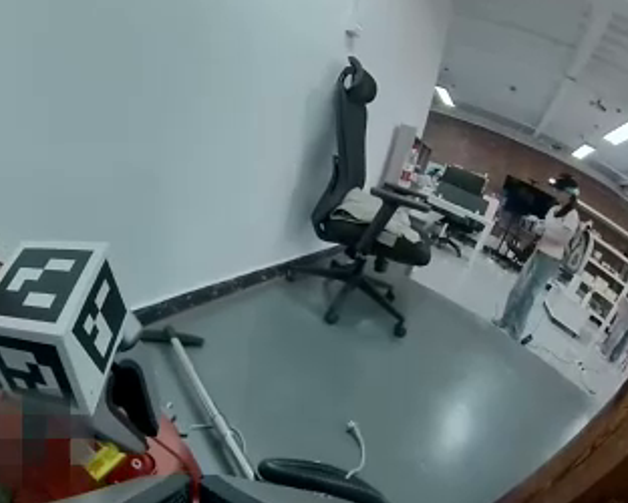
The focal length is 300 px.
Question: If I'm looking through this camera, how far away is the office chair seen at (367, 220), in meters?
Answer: 1.413 m

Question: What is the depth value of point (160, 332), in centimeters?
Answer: 93.3 cm

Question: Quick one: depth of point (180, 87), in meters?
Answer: 0.799 m

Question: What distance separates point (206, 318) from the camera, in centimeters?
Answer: 115.5 cm

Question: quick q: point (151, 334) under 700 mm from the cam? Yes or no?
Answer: no

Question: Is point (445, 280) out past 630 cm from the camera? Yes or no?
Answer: no

